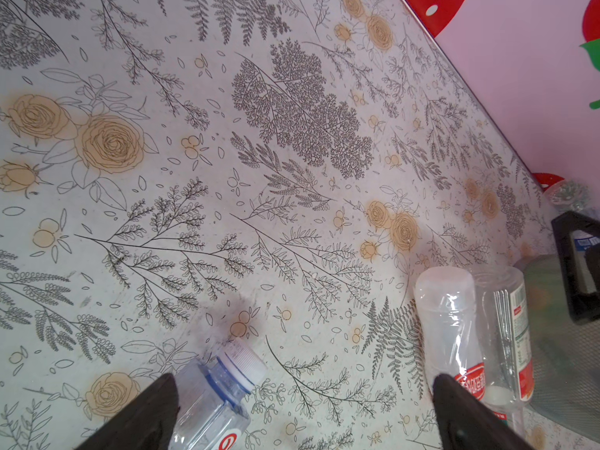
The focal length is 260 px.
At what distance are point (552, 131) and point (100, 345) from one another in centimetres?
60.1

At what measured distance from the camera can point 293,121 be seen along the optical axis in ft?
0.84

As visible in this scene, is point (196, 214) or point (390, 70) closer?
point (196, 214)

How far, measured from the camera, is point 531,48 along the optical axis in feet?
1.11

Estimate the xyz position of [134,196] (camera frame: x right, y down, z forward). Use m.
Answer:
(-0.120, -0.019, 0.195)

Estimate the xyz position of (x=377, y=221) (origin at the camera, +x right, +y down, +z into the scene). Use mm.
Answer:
(85, -3, 283)

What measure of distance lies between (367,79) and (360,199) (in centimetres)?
13.1

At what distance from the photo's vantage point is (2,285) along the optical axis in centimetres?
16.1

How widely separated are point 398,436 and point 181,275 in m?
0.27

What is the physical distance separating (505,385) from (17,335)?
0.41m

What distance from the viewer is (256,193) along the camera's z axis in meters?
0.23

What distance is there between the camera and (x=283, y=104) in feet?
0.83

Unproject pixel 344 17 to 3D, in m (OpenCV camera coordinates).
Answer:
(0.049, -0.212, 0.297)

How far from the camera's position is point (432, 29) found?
378 millimetres

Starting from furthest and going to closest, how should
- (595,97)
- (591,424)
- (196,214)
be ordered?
(595,97)
(591,424)
(196,214)

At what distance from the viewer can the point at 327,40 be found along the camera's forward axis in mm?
285

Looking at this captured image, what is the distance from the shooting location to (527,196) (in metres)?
0.41

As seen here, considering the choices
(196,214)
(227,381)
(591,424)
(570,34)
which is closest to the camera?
(227,381)

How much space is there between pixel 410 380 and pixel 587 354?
191 millimetres

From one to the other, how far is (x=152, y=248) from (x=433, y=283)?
0.793 ft

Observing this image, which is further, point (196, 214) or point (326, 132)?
point (326, 132)

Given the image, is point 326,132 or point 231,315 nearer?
point 231,315

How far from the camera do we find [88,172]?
186 millimetres
